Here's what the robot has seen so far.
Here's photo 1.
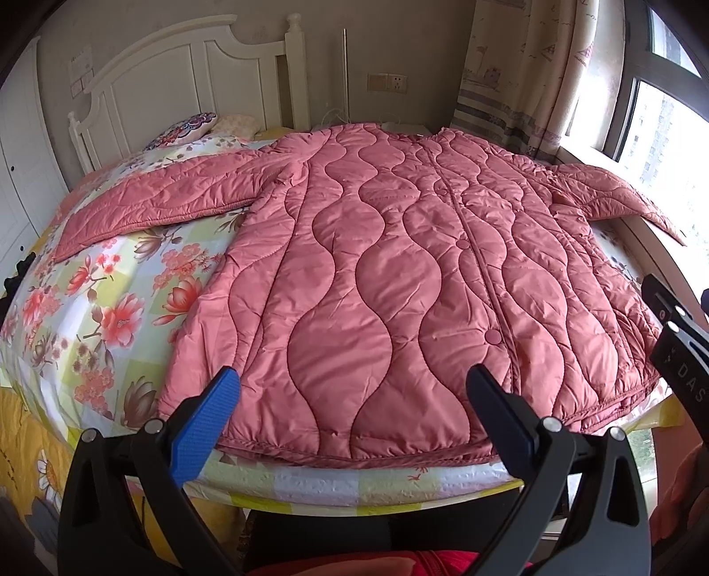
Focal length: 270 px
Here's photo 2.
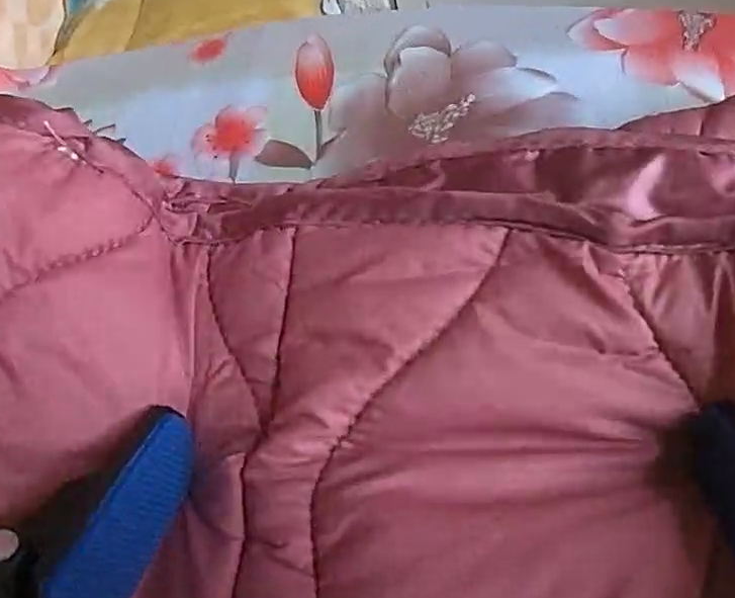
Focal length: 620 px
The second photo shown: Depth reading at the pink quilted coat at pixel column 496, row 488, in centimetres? about 9.6 centimetres
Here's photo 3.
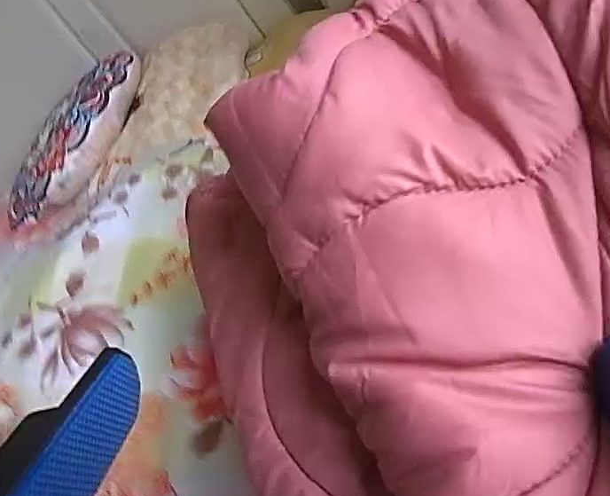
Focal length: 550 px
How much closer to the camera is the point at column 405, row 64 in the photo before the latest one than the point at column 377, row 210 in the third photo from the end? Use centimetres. 12.7 centimetres
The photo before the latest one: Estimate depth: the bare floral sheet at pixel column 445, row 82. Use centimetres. about 18.3 centimetres
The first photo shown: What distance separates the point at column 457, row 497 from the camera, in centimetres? about 16.3 centimetres
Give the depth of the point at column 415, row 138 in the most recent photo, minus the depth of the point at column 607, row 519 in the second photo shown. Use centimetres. 3.2 centimetres
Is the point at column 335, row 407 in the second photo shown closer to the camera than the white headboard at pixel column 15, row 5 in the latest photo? yes
